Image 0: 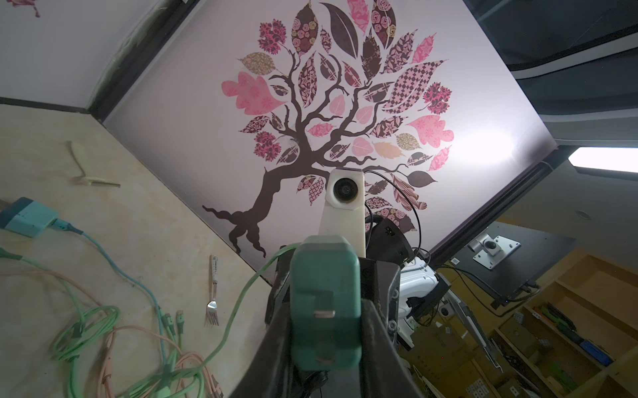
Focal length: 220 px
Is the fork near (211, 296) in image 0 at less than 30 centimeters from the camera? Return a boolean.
False
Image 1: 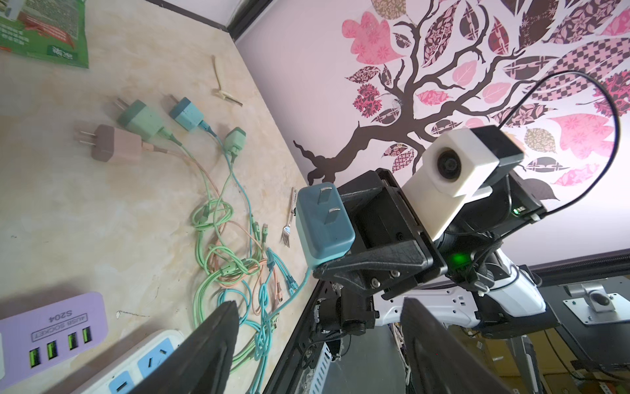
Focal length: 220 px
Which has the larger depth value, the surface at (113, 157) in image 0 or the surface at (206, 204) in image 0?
The surface at (206, 204) in image 0.
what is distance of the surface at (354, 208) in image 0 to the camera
20.2 centimeters.
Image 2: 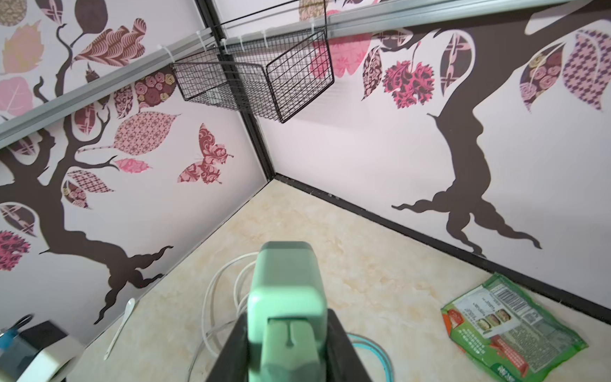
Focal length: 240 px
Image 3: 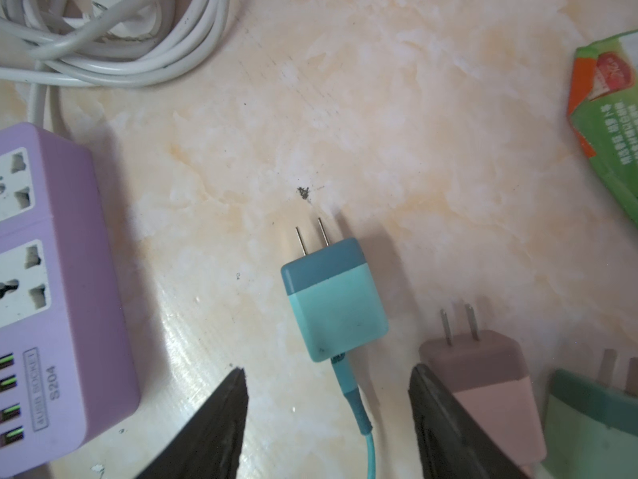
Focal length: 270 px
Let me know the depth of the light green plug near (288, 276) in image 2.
8.1 centimeters.
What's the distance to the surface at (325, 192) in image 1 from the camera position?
13.8 centimeters.
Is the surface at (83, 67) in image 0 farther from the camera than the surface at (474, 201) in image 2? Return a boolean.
True
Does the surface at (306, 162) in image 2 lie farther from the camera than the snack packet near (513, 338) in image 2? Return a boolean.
True
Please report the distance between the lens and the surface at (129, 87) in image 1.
35.9 centimeters.
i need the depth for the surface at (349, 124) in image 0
67.8 centimeters.
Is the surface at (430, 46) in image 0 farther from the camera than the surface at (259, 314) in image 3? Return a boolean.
True
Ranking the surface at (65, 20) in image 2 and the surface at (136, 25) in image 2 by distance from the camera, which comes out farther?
The surface at (136, 25) in image 2.
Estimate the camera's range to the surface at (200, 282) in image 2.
59.5 centimeters.
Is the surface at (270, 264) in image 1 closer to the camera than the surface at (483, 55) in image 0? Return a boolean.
True
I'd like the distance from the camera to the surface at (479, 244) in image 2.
50.4 centimeters.
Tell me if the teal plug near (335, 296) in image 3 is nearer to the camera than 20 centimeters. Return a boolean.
True
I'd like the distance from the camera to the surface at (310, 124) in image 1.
73.7 centimeters.
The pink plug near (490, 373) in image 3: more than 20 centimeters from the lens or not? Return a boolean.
False
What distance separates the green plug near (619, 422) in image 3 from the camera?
10.9 centimeters.
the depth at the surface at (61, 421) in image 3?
12.8 centimeters.
